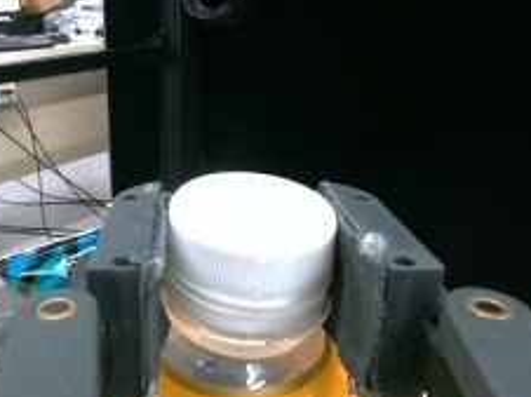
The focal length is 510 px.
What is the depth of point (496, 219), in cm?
106.9
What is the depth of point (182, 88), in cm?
141.4
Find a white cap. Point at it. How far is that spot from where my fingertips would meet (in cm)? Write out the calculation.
Where the fingertips would meet: at (242, 222), depth ≈ 11.4 cm
White cap: at (252, 224), depth ≈ 8.6 cm
Ahead = object depth - fingertip depth = 8.6 - 11.4 = -2.8 cm
Right of the fingertips ≈ -0.1 cm
Down from the fingertips ≈ -0.1 cm
Straight-line distance = sqrt(ahead^2 + right^2 + down^2) = sqrt((-2.8)^2 + (-0.1)^2 + (-0.1)^2) = 2.8 cm
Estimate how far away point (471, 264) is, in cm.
112.9
